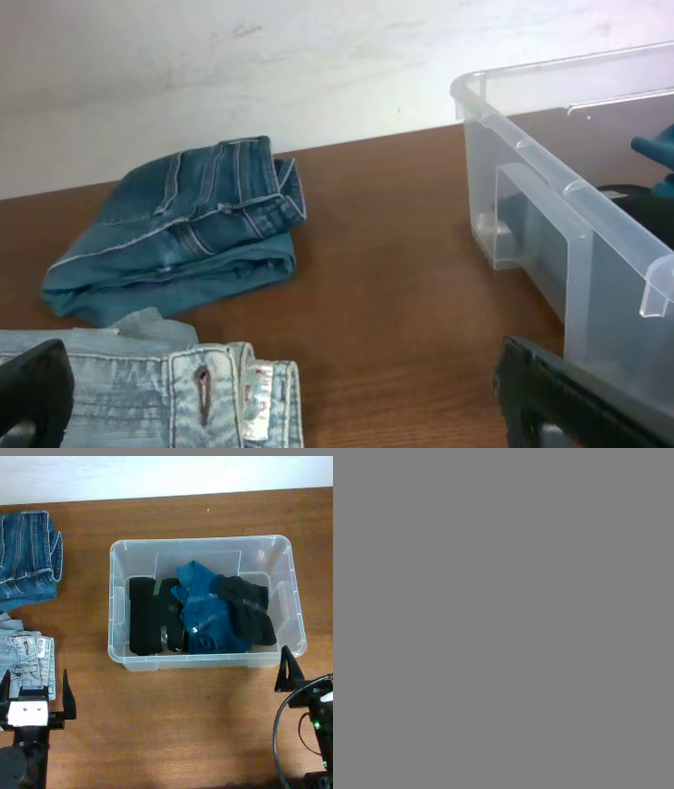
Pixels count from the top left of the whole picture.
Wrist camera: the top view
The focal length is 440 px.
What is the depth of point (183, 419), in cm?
23.5
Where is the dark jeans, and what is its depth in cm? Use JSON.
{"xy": [185, 226], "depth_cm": 37.1}
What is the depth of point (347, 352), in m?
0.307
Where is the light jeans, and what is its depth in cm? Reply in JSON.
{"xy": [126, 381], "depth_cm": 25.3}
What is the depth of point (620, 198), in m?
0.306
